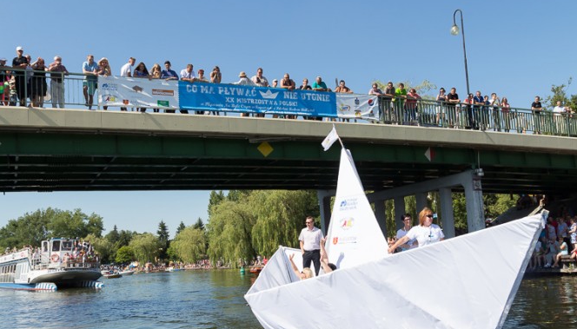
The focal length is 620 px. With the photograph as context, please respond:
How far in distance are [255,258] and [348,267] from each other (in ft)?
179

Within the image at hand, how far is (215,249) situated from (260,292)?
55.1 meters

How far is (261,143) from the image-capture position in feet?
76.0

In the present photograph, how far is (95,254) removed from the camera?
53.2 metres

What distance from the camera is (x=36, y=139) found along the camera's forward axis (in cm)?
1968

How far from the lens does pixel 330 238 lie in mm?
12303

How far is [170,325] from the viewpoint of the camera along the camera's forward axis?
17.3 metres

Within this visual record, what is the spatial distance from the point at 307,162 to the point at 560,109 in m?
12.7

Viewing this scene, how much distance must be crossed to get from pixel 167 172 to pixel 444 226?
539 inches

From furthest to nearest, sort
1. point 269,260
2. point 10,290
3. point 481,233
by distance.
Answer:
point 10,290 > point 269,260 > point 481,233

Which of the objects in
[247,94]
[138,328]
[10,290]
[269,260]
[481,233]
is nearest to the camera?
[481,233]

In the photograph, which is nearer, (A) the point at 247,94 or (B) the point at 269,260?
(B) the point at 269,260

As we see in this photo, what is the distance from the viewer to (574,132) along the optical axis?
29099 mm

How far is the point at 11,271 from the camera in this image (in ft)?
206

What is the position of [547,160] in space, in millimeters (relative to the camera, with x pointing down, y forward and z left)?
(-205, 29170, -12153)

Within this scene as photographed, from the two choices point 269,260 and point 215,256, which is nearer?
point 269,260

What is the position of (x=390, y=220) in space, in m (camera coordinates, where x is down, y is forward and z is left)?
(3.74, 41.73, -6.86)

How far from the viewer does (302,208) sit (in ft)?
162

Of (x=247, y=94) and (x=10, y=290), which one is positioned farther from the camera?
(x=10, y=290)

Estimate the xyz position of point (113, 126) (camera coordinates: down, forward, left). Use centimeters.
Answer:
(-121, 1961, 553)

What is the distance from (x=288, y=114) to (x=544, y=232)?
15930 millimetres

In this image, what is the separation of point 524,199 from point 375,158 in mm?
26514

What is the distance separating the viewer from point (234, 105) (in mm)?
21696
